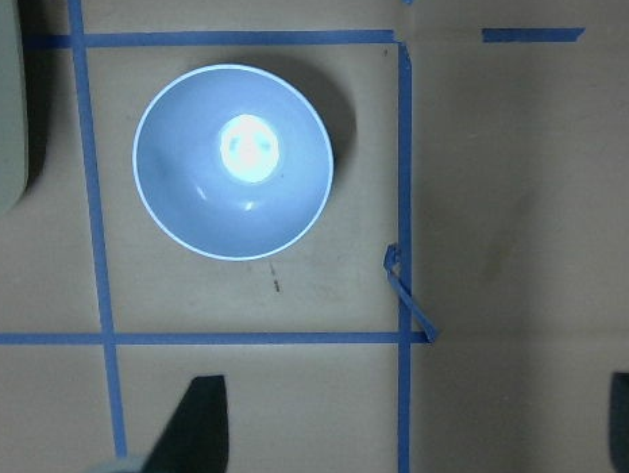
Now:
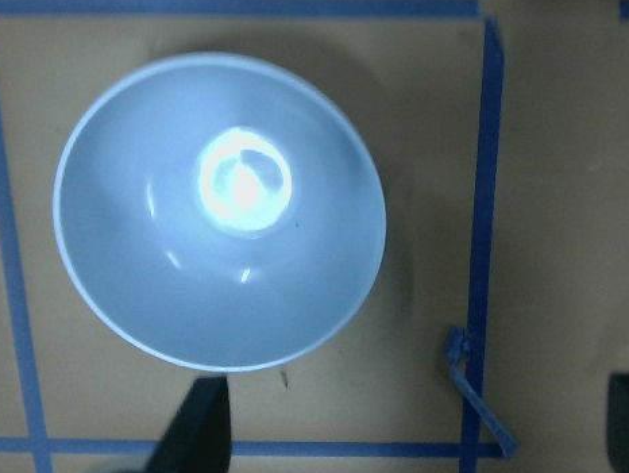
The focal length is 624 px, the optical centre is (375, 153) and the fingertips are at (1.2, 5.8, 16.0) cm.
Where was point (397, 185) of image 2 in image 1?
[346, 150]
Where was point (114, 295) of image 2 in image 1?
[168, 216]
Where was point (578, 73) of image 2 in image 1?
[459, 76]
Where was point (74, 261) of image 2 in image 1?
[145, 194]
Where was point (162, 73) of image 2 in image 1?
[199, 75]
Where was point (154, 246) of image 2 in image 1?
[192, 188]
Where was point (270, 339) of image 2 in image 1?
[265, 242]
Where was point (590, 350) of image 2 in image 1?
[482, 261]
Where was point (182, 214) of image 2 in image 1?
[209, 169]
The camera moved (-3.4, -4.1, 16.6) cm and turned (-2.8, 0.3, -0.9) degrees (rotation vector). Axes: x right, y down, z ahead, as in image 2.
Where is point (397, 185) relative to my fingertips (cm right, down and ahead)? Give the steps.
Match in image 1: (346, 150)
Lens distortion: small
With the camera's turn undone = (346, 150) rotated by (2.8, -0.3, 0.9) degrees = (343, 119)
Parallax in y = 119 - 185 = -66 px
Pixels from centre = 119 - 153 = -34 px
Depth = (focal length * move down - pixels from centre * move ahead) / parallax = (624 * (-4.1) - (-34) * 16.6) / (-66) = (-2558.4 - (-564.4)) / (-66) = -1994 / (-66) = 30.2 cm
Right of the camera = (x - centre x) * depth / focal length = (397 - 375) * 30.2 / 624 = 1.1 cm
Down from the camera = (y - centre y) * depth / focal length = (185 - 153) * 30.2 / 624 = 1.5 cm
Offset = (right, down, depth) - fingertips = (1.1, 1.5, 30.2) - (1.2, 5.8, 16.0) = (-0.1, -4.3, 14.2) cm
Between the fingers? no
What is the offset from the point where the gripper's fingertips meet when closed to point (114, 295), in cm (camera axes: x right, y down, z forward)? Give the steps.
Match in image 1: (168, 216)
Lens distortion: small
With the camera's turn undone = (168, 216) rotated by (2.8, -0.3, 0.9) degrees = (164, 182)
Parallax in y = 182 - 295 = -113 px
Pixels from centre = 182 - 153 = 29 px
Depth = (focal length * move down - pixels from centre * move ahead) / parallax = (624 * (-4.1) - 29 * 16.6) / (-113) = (-2558.4 - 481.4) / (-113) = -3039.8 / (-113) = 26.9 cm
Right of the camera = (x - centre x) * depth / focal length = (114 - 375) * 26.9 / 624 = -11.3 cm
Down from the camera = (y - centre y) * depth / focal length = (295 - 153) * 26.9 / 624 = 6.1 cm
Offset = (right, down, depth) - fingertips = (-11.3, 6.1, 26.9) - (1.2, 5.8, 16.0) = (-12.5, 0.3, 10.9) cm
Between the fingers? no
